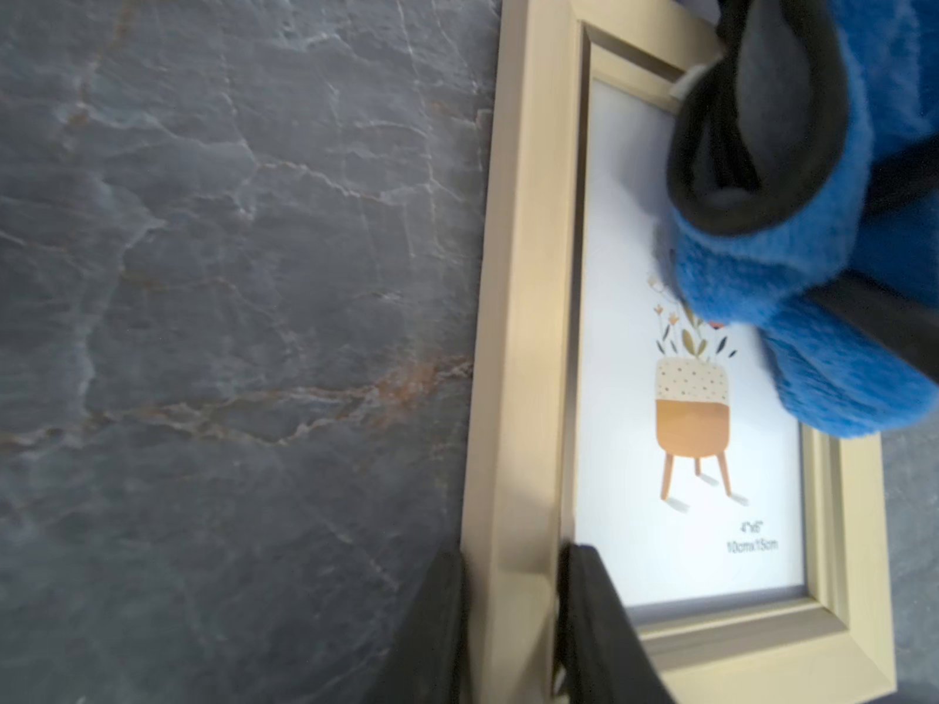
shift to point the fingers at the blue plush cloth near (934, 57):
8.5 cm to the right, 10.1 cm up.
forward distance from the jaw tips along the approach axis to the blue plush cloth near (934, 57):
3.0 cm.
